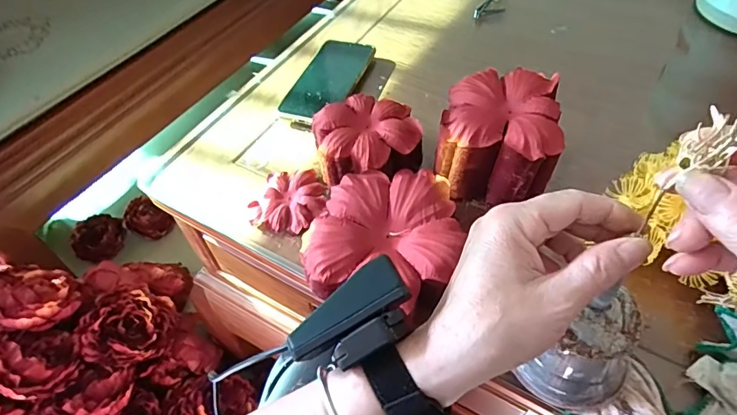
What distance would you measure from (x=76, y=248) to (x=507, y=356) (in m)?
1.070

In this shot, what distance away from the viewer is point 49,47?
34.69 inches

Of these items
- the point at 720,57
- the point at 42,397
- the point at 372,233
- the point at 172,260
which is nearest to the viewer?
the point at 372,233

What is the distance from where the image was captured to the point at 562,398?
13.34 inches

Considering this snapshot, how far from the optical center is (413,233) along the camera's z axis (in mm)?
385

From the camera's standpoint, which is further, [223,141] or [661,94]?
[661,94]

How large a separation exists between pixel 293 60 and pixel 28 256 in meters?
0.623

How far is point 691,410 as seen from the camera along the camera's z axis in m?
0.328

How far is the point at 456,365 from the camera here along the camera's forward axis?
0.757 ft

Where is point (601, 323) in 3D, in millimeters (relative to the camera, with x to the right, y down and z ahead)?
(150, 75, 303)

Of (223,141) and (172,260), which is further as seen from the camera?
(172,260)

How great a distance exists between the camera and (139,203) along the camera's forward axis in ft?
3.502

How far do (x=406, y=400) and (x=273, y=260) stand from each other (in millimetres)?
255

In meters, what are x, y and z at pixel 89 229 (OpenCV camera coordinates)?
(-0.624, 0.048, 1.048)

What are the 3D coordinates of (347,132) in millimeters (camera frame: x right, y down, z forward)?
(-21, -74, 459)

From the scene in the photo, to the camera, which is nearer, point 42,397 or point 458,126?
point 458,126

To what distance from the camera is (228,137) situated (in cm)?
54.3

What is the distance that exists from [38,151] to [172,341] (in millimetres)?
387

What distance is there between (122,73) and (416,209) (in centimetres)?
70.6

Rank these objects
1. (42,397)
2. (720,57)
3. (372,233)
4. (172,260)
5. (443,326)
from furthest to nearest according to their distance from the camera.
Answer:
1. (172,260)
2. (720,57)
3. (42,397)
4. (372,233)
5. (443,326)

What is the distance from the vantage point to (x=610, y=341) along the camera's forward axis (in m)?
0.299

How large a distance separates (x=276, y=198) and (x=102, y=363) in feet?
1.388

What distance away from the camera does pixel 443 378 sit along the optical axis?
232 millimetres
